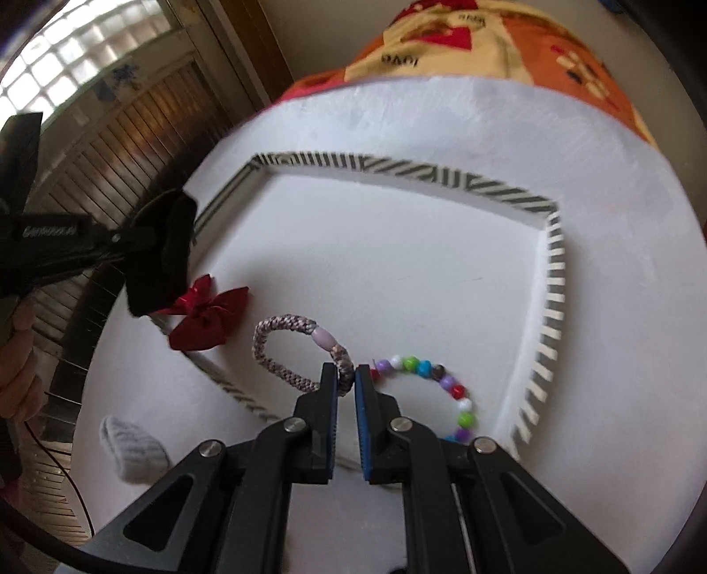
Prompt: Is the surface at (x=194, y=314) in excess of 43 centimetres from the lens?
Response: nope

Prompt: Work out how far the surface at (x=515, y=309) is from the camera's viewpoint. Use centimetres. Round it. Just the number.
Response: 16

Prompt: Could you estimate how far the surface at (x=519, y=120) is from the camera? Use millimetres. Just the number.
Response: 196

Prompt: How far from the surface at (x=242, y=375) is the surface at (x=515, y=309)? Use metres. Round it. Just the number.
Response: 0.21

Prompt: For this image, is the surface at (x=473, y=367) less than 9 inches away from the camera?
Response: yep

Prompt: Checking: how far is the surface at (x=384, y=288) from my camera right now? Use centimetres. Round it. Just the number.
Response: 20

